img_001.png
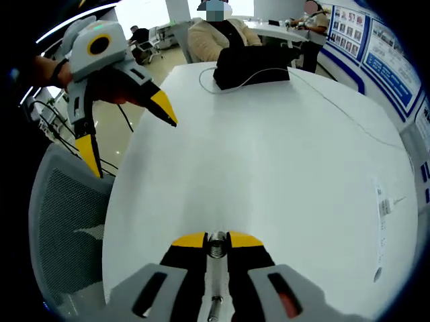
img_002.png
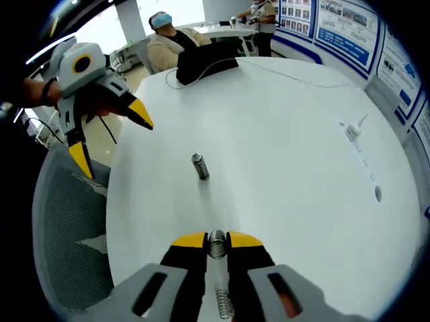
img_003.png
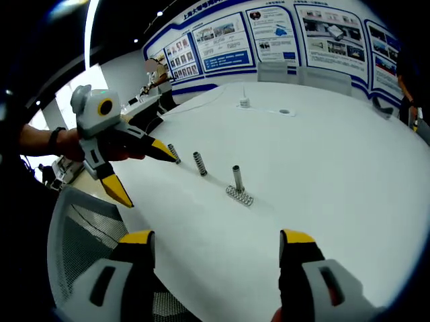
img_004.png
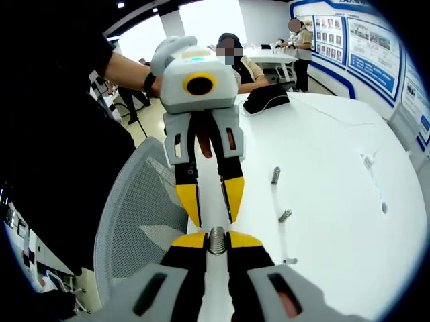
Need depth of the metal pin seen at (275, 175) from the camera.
0.300 m.
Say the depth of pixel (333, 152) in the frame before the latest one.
0.261 m.
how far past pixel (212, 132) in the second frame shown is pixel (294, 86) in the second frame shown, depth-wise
0.080 m.
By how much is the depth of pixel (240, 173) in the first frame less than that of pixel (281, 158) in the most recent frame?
0.160 m.
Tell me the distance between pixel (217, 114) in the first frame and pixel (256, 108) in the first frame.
0.087 m.
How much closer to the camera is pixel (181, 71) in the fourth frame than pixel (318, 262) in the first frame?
0.044 m.
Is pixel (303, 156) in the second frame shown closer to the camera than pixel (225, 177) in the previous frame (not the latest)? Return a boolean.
True
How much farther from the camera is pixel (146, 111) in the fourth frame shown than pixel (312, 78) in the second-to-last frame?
2.097 m.
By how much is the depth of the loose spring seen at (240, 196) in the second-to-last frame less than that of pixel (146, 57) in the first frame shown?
2.227 m.
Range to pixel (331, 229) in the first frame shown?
0.155 m.
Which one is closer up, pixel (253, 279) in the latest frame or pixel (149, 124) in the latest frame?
Pixel (253, 279) in the latest frame.
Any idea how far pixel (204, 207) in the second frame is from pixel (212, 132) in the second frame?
0.143 m.
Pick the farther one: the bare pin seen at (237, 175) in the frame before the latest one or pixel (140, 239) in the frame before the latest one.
The bare pin seen at (237, 175) in the frame before the latest one.
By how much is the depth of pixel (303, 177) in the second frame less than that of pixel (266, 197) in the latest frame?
0.105 m.
